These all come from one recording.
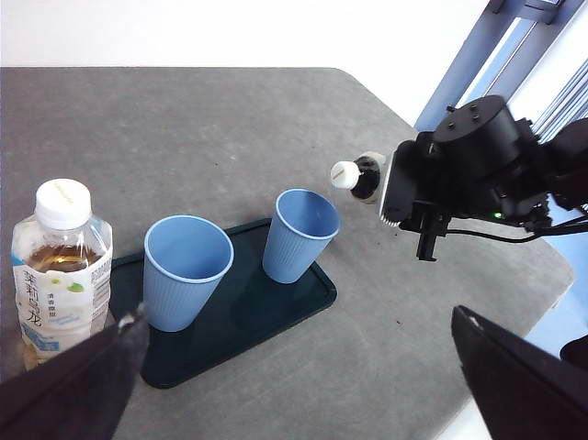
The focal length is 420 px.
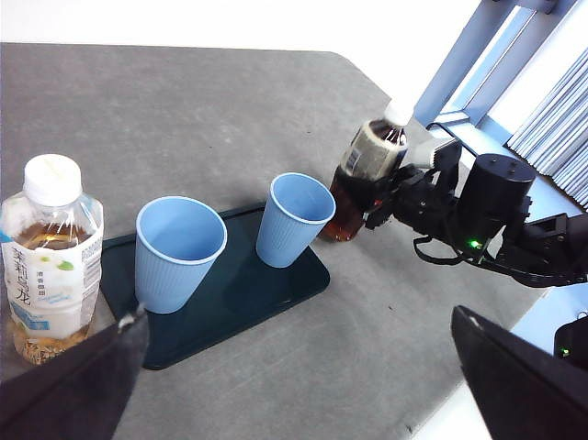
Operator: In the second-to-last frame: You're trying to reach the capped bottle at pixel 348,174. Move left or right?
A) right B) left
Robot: A
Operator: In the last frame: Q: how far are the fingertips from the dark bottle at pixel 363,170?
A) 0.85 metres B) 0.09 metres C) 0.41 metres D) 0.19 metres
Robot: C
